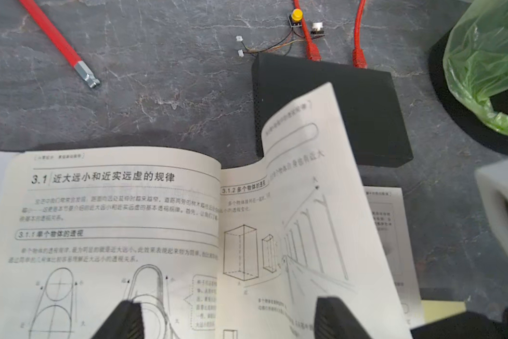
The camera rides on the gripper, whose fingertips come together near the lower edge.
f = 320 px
teleop check: sideways distance from claw to the book at (80, 230)?
a. right by 0.109 meters b. left by 0.109 meters
Answer: b
How far away along the pointing direction is the book at (80, 230) from the gripper fingertips?
a. 0.209 meters b. 0.127 meters
Answer: b
